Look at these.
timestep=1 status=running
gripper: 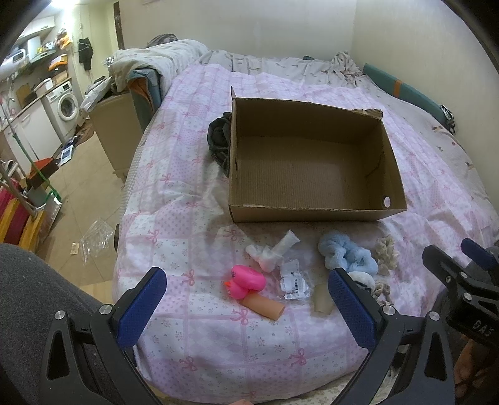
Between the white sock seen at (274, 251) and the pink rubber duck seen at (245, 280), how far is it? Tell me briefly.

Close to 0.051 m.

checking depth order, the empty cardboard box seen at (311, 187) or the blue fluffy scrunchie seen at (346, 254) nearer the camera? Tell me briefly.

The nearer one is the blue fluffy scrunchie.

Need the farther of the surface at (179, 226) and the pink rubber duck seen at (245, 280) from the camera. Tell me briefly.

That would be the surface at (179, 226).

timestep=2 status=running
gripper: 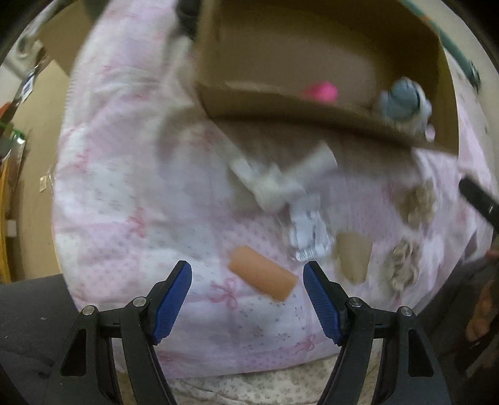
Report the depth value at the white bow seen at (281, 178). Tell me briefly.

I'd say 0.125 m.

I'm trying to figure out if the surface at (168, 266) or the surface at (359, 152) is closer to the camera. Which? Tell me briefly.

That's the surface at (168, 266).

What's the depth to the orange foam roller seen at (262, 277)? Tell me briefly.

It's roughly 0.132 m from the lens.

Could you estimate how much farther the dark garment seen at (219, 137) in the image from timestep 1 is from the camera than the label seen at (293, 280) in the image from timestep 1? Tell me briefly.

Depth difference is 0.143 m.

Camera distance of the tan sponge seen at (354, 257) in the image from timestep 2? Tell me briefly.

Roughly 0.150 m from the viewpoint.

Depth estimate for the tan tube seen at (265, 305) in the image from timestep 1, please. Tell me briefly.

It's roughly 0.209 m from the lens.

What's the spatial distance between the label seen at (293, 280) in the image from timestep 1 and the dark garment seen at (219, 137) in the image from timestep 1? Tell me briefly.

Close to 0.312 m.

